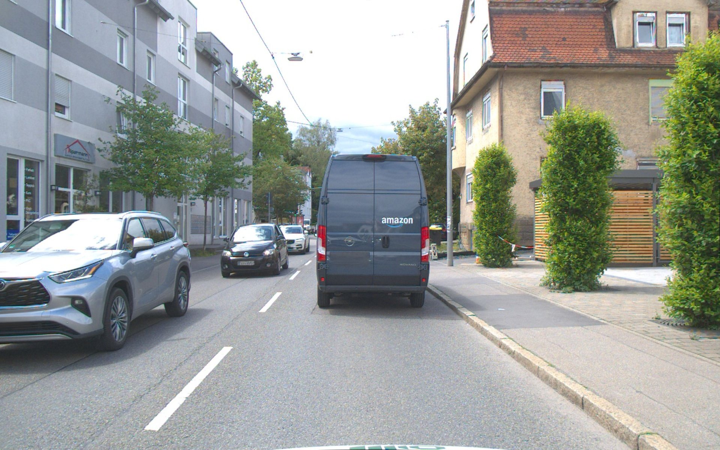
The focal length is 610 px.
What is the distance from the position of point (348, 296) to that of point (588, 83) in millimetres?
19956

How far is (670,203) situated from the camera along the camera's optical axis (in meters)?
8.26

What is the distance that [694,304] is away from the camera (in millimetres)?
7789

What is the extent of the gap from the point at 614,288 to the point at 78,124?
1871 centimetres

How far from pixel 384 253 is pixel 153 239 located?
3787mm

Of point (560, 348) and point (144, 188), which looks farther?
point (144, 188)

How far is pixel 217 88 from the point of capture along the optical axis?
38118 mm

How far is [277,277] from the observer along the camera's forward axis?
17.7m

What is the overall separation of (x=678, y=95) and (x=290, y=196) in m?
56.8

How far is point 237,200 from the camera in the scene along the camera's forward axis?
1694 inches

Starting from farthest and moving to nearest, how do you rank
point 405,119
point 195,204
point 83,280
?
point 405,119
point 195,204
point 83,280

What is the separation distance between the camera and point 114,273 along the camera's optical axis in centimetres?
750

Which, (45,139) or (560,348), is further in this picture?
(45,139)

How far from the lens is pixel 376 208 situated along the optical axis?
34.2ft

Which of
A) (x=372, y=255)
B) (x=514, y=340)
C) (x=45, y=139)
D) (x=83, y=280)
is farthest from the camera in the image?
(x=45, y=139)

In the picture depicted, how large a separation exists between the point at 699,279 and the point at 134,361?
7089 millimetres

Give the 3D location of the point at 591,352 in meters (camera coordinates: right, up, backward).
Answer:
(2.54, -1.41, -6.81)

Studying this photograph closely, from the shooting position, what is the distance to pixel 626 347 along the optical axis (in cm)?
700

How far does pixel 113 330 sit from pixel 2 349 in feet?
5.39

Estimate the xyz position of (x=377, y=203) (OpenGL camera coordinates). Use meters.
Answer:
(0.19, 0.29, -10.47)

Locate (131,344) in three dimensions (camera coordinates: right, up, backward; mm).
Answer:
(-3032, -1517, -7812)

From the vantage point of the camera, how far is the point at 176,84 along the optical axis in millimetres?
31287
